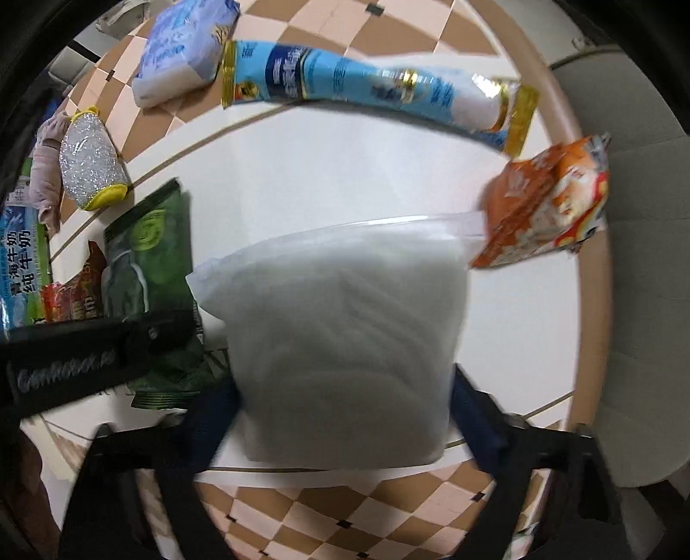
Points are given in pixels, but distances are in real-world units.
Q: distance the spot at pixel (416, 101) and the spot at pixel (523, 359)
Tell me briefly.
A: Just about 6.1 inches.
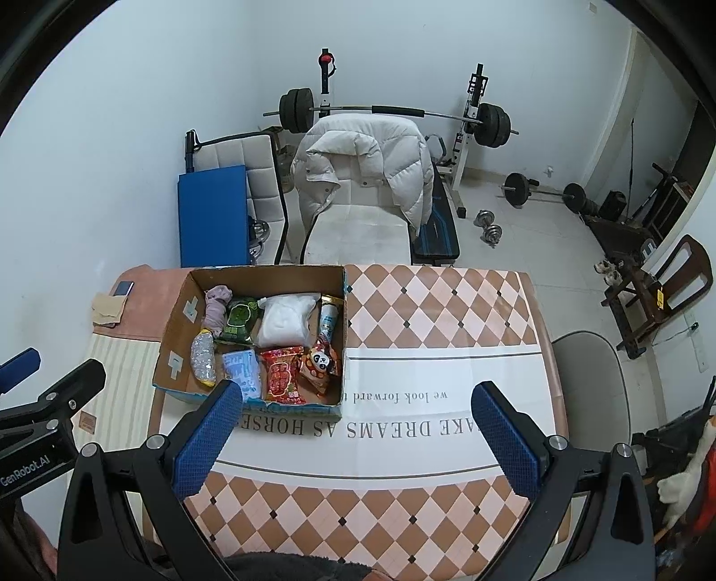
Q: distance the spot at pixel (349, 248) and the spot at pixel (442, 390)
Tell me briefly.
A: Just about 28.4 inches.
